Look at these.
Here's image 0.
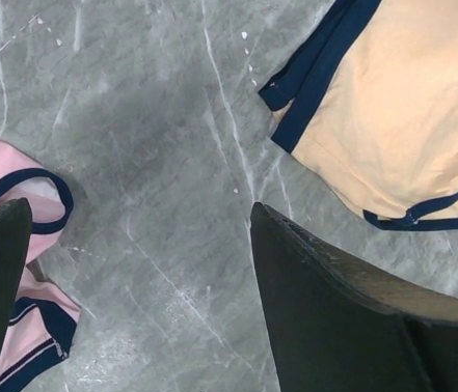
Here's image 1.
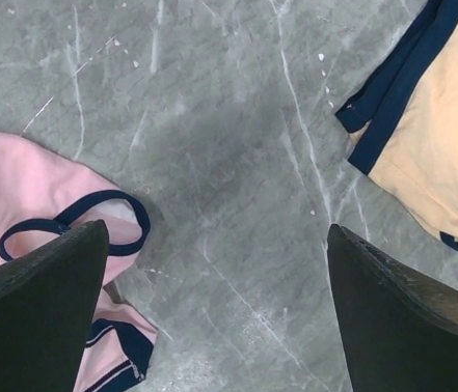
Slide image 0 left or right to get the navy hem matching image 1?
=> Right
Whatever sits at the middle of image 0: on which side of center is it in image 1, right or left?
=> Right
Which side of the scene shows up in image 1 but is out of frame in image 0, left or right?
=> Left
